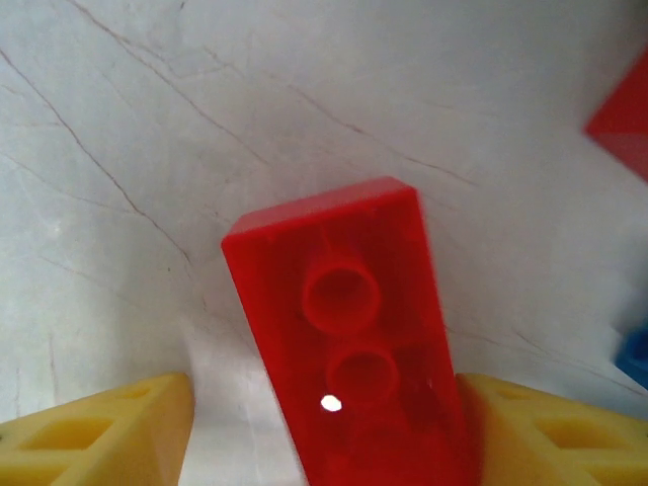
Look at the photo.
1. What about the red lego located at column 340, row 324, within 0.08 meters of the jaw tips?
yep
